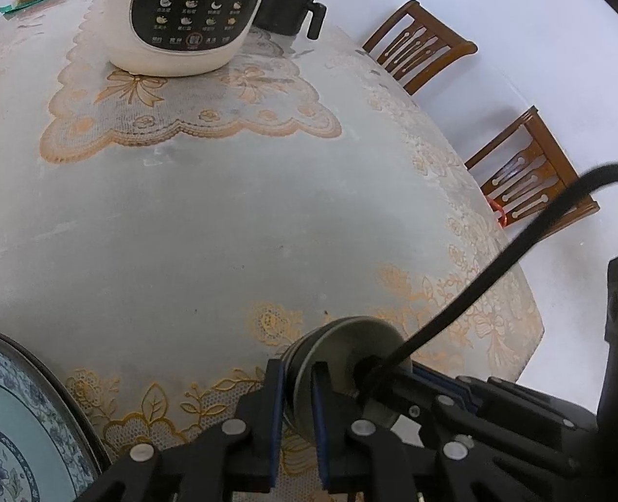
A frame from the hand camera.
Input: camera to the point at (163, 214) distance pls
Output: 176 mm
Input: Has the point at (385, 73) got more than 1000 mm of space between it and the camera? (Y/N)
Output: N
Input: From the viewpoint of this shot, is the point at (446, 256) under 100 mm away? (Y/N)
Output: N
